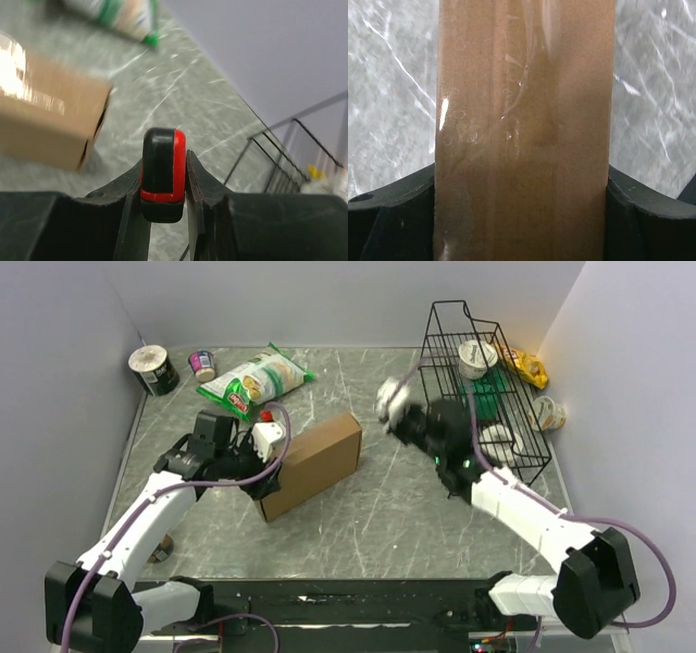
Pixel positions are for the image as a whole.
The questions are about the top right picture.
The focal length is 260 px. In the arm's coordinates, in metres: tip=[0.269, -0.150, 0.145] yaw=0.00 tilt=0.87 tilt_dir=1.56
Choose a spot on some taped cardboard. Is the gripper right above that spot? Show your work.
Taped cardboard: pixel (525, 93)
Where the gripper would land: (527, 151)
Error right in the picture ~ 0.001 m
Error up in the picture ~ 0.028 m
Picture right, in the arm's axes = (cos(yaw), sin(yaw)) = (cos(0.00), sin(0.00)) = (1.000, 0.000)
Picture up, in the arm's axes = (-sin(yaw), cos(yaw)) = (0.000, 1.000)
Move = error right * picture right + error up * picture up = 0.001 * (1.000, 0.000) + 0.028 * (0.000, 1.000) = (0.001, 0.028) m
New position = tip + move = (0.269, -0.150) + (0.001, 0.028) = (0.270, -0.122) m
Length of the move = sqrt(0.001**2 + 0.028**2) = 0.028 m
Lined up (within 0.02 m)? 0.028 >= 0.02, so no
